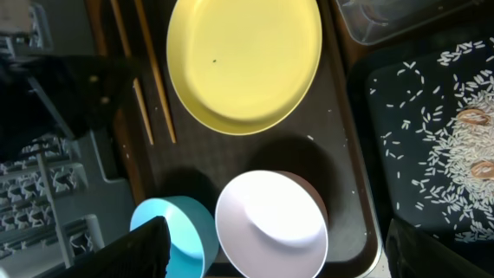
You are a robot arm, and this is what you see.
[request] How much should the claw move across and up or down to aim at the yellow plate @ (245,31) (cm)?
[reply] 3.3 centimeters left / 5.1 centimeters up.
[request] Tell me which way, left or right, the TCP should go for the light blue bowl @ (189,249).
[reply] Left.
[request] How far would the fingers have to move in a straight line to touch the white bowl @ (270,209) (cm)?
[reply] 22.2 centimeters.
[request] Looking at this photo, what's the depth of the yellow plate @ (245,31) (cm)?
[reply] 30.2 centimeters.
[request] Which direction along the image's vertical axis must the gripper shift to point at the light blue bowl @ (189,249)?
[reply] Down.
